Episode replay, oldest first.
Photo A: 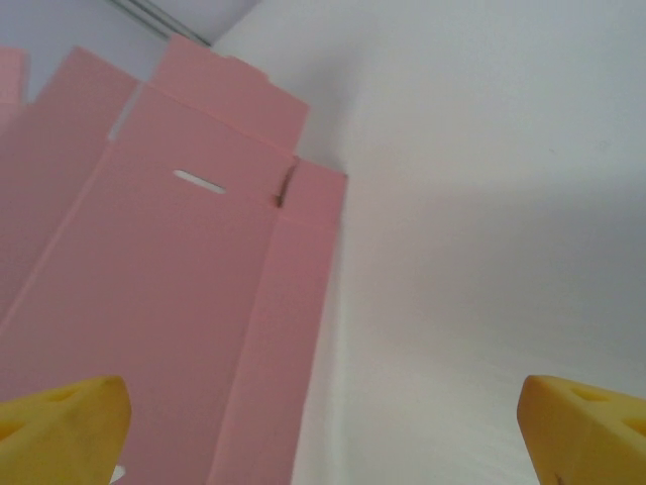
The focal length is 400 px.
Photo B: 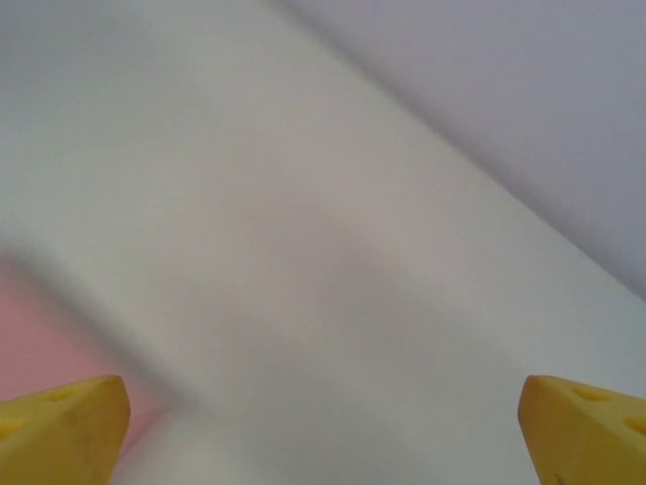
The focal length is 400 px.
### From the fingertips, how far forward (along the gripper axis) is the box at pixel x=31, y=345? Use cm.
Roughly 10.8cm ahead of the tips.

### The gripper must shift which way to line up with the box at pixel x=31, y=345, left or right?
Pretty sure it's left.

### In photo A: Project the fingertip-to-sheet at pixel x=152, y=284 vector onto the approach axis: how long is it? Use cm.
9.7cm ahead.

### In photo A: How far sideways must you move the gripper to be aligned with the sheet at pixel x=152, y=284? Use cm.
Roughly 8.6cm left.

